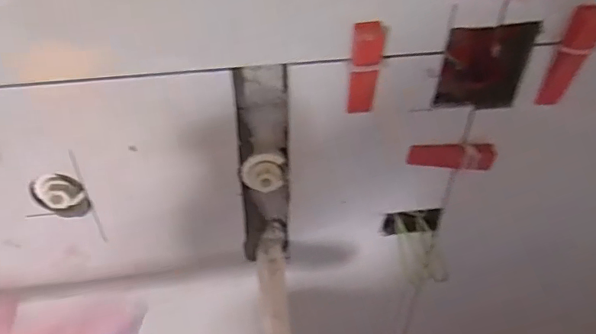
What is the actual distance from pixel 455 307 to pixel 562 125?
558 mm

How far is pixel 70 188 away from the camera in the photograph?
1.260 ft

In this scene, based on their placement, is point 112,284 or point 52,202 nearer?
point 52,202

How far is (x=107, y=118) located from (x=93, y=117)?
0.036 feet

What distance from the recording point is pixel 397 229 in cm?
47.4

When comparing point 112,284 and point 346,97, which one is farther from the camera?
point 112,284

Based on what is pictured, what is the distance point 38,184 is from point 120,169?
0.070 meters

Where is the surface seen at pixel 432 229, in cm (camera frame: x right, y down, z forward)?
(13.5, 6.3, 48.4)

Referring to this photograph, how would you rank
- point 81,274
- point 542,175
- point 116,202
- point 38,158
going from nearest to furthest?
point 38,158 → point 116,202 → point 81,274 → point 542,175

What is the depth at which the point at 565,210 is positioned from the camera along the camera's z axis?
1.174m

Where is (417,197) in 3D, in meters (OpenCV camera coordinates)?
(0.114, 0.029, 0.457)

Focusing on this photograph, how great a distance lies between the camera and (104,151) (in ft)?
1.211

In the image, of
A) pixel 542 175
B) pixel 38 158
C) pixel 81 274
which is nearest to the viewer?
pixel 38 158

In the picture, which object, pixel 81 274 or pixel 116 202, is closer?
pixel 116 202

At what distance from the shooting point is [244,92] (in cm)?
37.4

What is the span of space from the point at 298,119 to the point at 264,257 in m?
0.150

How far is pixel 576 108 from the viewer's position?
1084 millimetres

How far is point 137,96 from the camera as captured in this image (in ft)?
1.135

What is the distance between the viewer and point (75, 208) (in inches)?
15.54

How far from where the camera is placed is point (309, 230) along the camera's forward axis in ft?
1.511

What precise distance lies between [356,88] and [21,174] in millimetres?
279

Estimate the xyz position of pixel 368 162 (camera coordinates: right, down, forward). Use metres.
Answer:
(0.062, -0.004, 0.419)

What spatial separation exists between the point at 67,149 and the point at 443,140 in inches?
12.32
